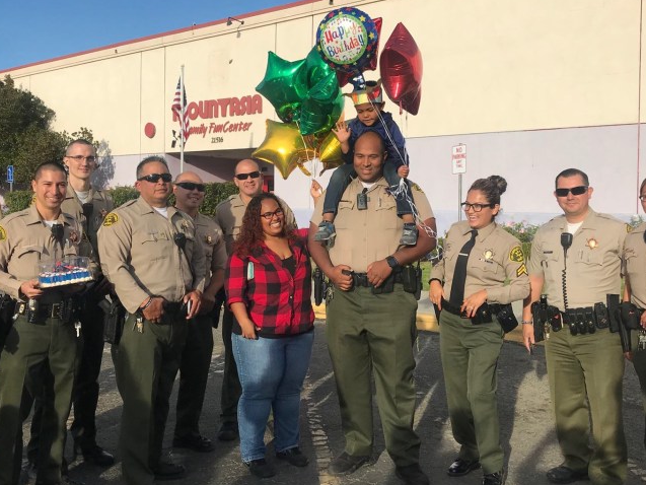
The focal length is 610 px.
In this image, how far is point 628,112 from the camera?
622 inches

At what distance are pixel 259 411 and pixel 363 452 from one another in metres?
0.75

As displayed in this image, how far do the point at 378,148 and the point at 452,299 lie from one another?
1.11 meters

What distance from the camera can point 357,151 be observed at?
403 cm

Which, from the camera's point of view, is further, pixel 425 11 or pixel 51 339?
pixel 425 11

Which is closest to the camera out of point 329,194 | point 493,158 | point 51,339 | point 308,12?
point 51,339

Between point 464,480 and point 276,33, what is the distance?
20.4m

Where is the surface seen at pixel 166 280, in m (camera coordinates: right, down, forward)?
(-0.96, 0.23, 3.73)

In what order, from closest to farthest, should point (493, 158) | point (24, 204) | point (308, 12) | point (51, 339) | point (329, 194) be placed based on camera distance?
point (51, 339), point (329, 194), point (493, 158), point (308, 12), point (24, 204)

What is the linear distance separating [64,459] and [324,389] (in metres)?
2.74

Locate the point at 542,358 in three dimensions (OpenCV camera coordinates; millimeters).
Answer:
(2480, 1315, 6954)

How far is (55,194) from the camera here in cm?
371

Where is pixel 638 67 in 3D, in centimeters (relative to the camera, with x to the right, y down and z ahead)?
(798, -443, 1558)

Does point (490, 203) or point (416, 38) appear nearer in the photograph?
point (490, 203)

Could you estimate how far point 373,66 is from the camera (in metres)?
4.90

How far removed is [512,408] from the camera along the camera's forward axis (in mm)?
5380

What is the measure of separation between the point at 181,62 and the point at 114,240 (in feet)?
74.9

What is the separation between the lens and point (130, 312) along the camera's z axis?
357 cm

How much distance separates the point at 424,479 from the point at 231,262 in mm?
1822

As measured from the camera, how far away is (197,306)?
3806 millimetres

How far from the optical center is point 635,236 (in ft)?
12.3

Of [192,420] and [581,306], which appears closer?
[581,306]

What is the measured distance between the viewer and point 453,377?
4.02 metres
